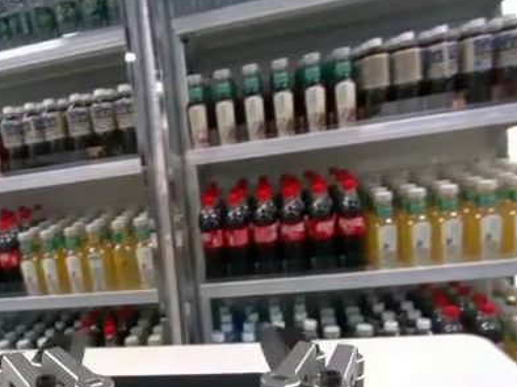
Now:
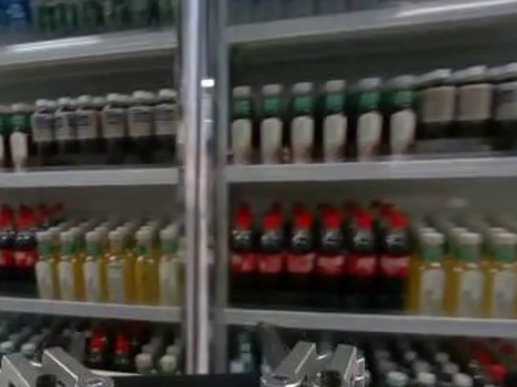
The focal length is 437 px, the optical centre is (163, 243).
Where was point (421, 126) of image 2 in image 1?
[362, 93]
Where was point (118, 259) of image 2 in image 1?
[97, 249]
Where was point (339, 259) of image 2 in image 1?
[300, 225]
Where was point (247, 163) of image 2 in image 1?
[207, 145]
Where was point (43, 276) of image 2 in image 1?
[29, 274]
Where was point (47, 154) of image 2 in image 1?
[19, 158]
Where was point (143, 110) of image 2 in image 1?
[104, 107]
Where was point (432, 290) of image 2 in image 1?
[388, 244]
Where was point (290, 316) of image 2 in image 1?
[262, 284]
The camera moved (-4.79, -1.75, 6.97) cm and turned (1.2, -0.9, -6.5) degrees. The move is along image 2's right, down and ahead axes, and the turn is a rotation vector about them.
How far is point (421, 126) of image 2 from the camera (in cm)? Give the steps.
Match in image 1: (362, 93)
Lens distortion: small
Without the rotation = (362, 93) rotated by (-1.2, 0.9, 6.5) degrees = (384, 126)
Parallax in x = 384 − 421 = -37 px
Pixels from centre = 384 − 163 = 221 px
Depth = (focal length × move right − pixels from centre × move ahead) / parallax = (437 × (-4.79) − 221 × 6.97) / (-37) = (-2093.23 − 1540.37) / (-37) = -3633.6 / (-37) = 98.2 cm
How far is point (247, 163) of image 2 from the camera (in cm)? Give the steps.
Match in image 1: (207, 145)
Lens distortion: small
Without the rotation = (207, 145) rotated by (-1.2, 0.9, 6.5) degrees = (224, 160)
Parallax in x = 224 − 247 = -23 px
Pixels from centre = 224 − 163 = 61 px
Depth = (focal length × move right − pixels from centre × move ahead) / parallax = (437 × (-4.79) − 61 × 6.97) / (-23) = (-2093.23 − 425.17) / (-23) = -2518.4 / (-23) = 109.5 cm
